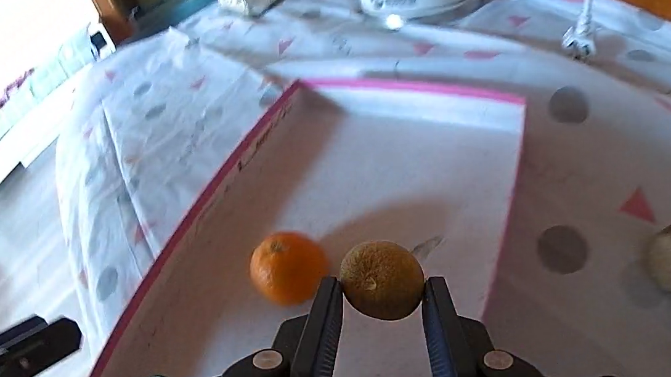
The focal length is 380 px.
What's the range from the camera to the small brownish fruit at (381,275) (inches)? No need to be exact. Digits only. 4
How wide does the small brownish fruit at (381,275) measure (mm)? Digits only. 25
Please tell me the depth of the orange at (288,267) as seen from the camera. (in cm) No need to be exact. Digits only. 17
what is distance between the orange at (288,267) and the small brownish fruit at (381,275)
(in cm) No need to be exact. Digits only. 8
